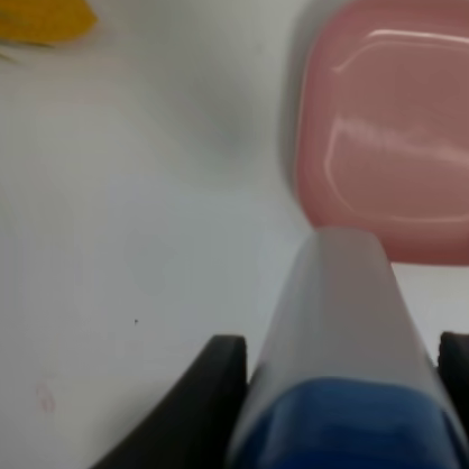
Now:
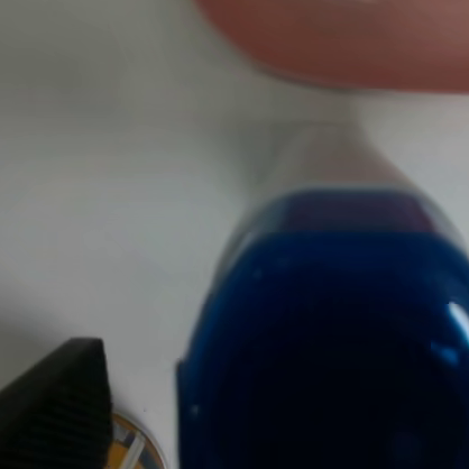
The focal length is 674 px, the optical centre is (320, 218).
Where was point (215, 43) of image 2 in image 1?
[308, 234]
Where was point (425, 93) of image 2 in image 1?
[431, 261]
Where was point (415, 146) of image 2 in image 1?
[426, 292]
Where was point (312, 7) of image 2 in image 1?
[366, 215]
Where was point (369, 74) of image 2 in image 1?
[399, 252]
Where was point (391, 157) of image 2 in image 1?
[411, 298]
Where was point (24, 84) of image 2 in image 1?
[193, 261]
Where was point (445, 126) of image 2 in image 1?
[443, 279]
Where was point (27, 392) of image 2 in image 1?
on the gripper
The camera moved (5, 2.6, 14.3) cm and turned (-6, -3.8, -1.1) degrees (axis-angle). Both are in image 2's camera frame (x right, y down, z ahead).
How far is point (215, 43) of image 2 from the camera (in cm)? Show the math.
Same point in image 1: (308, 234)
Lens distortion: small
Without the rotation = (308, 234) rotated by (6, 3.8, 1.1) degrees = (353, 163)
Parallax in x = 353 - 215 = 138 px
Pixels from centre = 353 - 320 = 33 px
Depth = (focal length * move right - pixels from centre * move ahead) / parallax = (674 * 5 - 33 * 14.3) / 138 = (3370 - 471.9) / 138 = 2898.1 / 138 = 21.0 cm
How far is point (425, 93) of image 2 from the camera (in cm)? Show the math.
Same point in image 1: (431, 261)
Lens distortion: small
Without the rotation = (431, 261) rotated by (6, 3.8, 1.1) degrees = (477, 193)
Parallax in y = 193 - 93 = 100 px
Pixels from centre = 193 - 218 = -25 px
Depth = (focal length * move down - pixels from centre * move ahead) / parallax = (674 * 2.6 - (-25) * 14.3) / 100 = (1752.4 - (-357.5)) / 100 = 2109.9 / 100 = 21.1 cm
